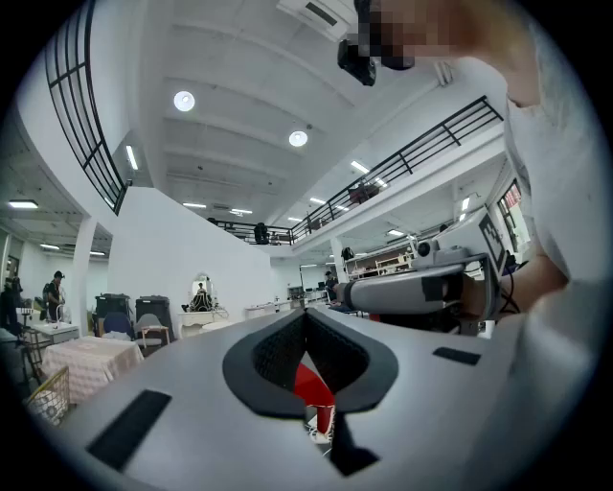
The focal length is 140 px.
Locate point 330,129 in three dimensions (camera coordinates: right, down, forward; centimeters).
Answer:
(73.6, -329.5, 351.1)

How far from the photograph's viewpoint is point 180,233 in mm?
2475

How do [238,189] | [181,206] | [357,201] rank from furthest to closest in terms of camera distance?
[238,189] > [357,201] > [181,206]

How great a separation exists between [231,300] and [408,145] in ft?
17.10

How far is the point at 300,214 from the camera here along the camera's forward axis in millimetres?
6865

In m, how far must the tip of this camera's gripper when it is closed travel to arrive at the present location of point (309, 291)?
6.56

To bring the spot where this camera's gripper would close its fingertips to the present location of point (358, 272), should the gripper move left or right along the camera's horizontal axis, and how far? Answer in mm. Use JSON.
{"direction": "right", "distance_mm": 1364}

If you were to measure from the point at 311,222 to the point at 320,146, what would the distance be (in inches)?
102.12

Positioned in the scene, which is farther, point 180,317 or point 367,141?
point 367,141

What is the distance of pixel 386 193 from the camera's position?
2804 mm

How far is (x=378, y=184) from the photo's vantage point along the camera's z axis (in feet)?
11.04

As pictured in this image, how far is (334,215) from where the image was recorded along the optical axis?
438.6cm

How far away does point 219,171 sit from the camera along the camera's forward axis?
4.27 meters

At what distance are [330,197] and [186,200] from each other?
249.42 inches

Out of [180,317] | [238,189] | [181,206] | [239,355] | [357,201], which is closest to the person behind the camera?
[239,355]

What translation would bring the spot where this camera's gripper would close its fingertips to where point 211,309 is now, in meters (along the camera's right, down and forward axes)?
(-1.715, 1.135, 2.105)

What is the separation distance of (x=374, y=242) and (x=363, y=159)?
9.633ft

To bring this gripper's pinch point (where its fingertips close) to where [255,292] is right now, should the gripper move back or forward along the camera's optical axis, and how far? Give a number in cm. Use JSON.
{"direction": "forward", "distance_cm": 306.1}

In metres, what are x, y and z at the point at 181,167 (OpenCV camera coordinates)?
(-4.102, -2.534, 3.569)

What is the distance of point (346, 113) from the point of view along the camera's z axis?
3005 mm

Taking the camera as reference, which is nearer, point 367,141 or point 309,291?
point 367,141

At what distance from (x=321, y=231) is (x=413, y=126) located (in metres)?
4.07

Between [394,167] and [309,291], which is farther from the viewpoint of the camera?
[309,291]

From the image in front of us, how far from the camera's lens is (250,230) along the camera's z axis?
5.13 m

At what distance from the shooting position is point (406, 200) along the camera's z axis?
8.416 feet

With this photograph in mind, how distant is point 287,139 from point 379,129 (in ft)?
8.88

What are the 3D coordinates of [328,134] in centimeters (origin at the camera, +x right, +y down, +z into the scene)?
(66.3, -320.5, 362.7)
